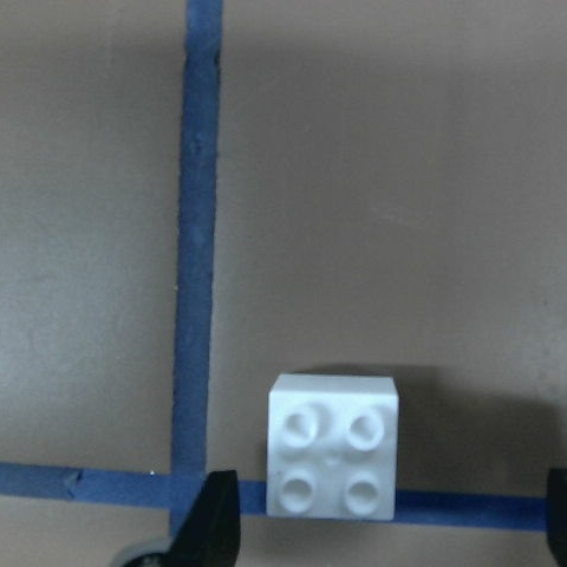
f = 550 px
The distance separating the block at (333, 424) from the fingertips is 3.4cm.
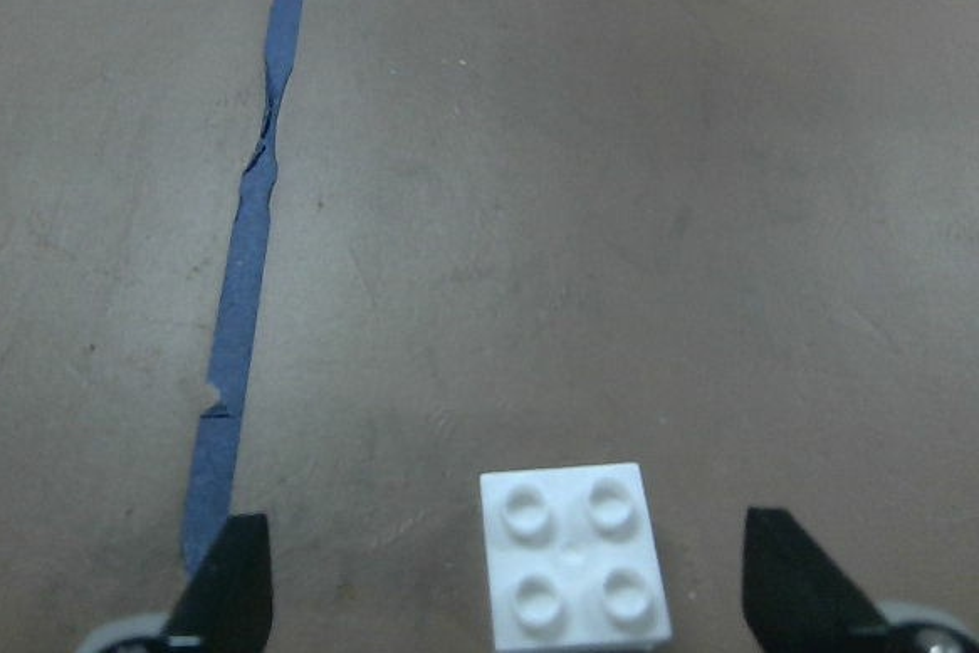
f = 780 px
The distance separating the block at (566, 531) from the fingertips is 1.7cm.
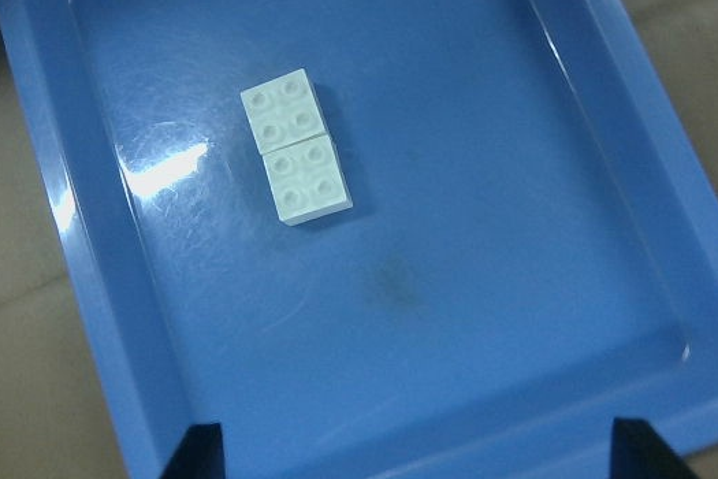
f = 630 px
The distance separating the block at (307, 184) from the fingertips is 14.7cm.
